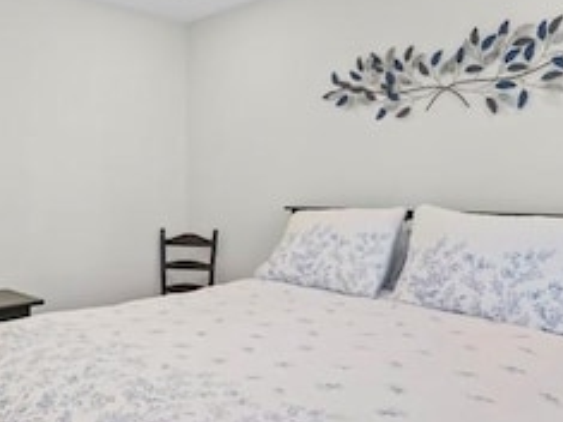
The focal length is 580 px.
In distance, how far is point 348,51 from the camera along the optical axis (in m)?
3.46

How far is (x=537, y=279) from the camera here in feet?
7.74

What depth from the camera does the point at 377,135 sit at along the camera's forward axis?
132 inches

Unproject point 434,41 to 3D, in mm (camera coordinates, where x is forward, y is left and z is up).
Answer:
(3137, -723, 860)

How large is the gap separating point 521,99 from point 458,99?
0.28m

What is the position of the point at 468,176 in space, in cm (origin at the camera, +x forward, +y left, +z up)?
(306, -86, 17)

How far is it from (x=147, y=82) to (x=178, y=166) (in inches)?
26.3

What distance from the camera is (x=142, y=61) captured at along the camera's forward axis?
13.1 feet

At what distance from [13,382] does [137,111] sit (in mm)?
2801

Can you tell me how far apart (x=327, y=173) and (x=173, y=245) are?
52.4 inches

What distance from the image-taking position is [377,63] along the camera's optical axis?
333 cm

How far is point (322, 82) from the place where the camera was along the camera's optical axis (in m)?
3.58

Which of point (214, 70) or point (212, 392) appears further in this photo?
point (214, 70)

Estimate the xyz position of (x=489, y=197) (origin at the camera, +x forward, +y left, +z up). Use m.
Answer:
(3.01, -0.94, 0.06)

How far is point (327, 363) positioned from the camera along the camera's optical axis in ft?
5.73

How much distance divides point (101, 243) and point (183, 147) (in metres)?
1.02

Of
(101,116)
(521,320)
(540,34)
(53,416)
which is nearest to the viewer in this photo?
(53,416)

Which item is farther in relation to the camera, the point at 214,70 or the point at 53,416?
the point at 214,70

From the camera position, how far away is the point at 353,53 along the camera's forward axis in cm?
343

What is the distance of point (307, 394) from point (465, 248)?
1321 millimetres

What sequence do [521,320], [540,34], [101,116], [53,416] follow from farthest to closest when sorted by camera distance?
1. [101,116]
2. [540,34]
3. [521,320]
4. [53,416]

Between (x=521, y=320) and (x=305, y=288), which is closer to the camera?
(x=521, y=320)

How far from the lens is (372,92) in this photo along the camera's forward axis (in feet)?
11.0
